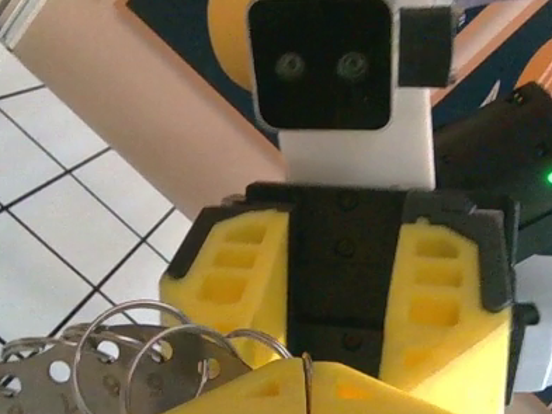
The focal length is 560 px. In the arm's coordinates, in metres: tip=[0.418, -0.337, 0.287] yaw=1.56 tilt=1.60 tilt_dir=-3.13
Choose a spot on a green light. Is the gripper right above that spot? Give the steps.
Green light: pixel (551, 177)
Spot straight below the gripper: below the picture
Error right in the picture ≈ 0.090 m
Error up in the picture ≈ 0.141 m
Picture right, in the arm's axes = (cos(yaw), sin(yaw)) = (cos(1.56), sin(1.56)) = (0.011, 1.000)
Picture up, in the arm's axes = (-sin(yaw), cos(yaw)) = (-1.000, 0.011)
Move = error right × picture right + error up × picture up = 0.090 × (0.011, 1.000) + 0.141 × (-1.000, 0.011) = (-0.140, 0.092) m
New position = tip + move = (0.418, -0.337) + (-0.140, 0.092) = (0.278, -0.245) m
Length of the move = √((-0.140)² + 0.092²) = 0.168 m
Lined up (within 0.02 m)? 0.168 ≥ 0.02, so no
